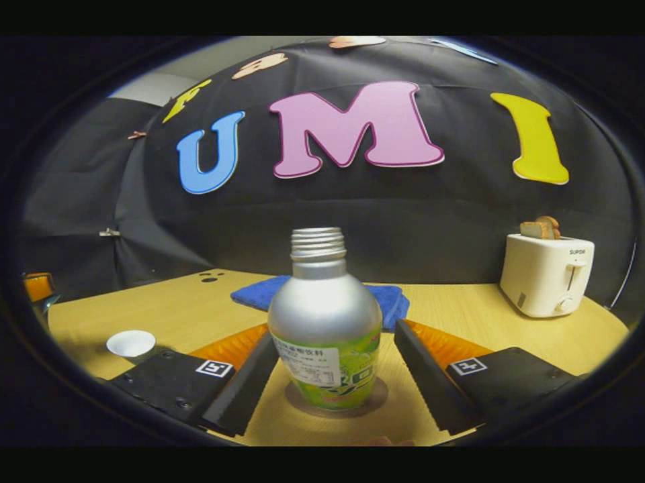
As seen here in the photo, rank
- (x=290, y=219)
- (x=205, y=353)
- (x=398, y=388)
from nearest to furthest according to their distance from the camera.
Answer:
(x=205, y=353), (x=398, y=388), (x=290, y=219)

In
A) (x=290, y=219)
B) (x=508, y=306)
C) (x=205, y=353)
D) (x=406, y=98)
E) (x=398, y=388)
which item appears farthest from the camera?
(x=290, y=219)

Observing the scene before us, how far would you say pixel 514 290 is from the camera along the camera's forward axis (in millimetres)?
260

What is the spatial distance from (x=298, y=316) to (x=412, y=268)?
406 mm

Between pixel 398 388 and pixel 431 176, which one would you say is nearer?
pixel 398 388

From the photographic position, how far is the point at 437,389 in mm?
64

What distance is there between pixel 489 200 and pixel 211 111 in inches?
32.78

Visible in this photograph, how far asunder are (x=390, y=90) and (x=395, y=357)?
0.559m

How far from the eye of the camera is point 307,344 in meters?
0.099

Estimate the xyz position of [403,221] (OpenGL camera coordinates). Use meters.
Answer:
(0.168, 0.049, -0.421)

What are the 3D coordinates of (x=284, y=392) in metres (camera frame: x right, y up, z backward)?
(-0.043, -0.173, -0.165)

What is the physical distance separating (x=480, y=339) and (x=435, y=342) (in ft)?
0.641

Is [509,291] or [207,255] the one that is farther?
[207,255]

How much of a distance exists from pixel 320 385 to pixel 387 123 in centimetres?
48.7

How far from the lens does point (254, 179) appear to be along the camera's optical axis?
52.3cm

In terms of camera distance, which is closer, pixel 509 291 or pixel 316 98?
pixel 509 291

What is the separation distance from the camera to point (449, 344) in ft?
0.314

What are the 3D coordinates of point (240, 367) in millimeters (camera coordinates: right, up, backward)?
(-44, -72, -86)

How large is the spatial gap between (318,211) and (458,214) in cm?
30.9

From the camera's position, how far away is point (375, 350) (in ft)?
0.372

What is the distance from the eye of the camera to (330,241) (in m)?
0.113

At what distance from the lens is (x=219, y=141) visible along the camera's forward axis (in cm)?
51.5

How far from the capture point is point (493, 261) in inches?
14.24
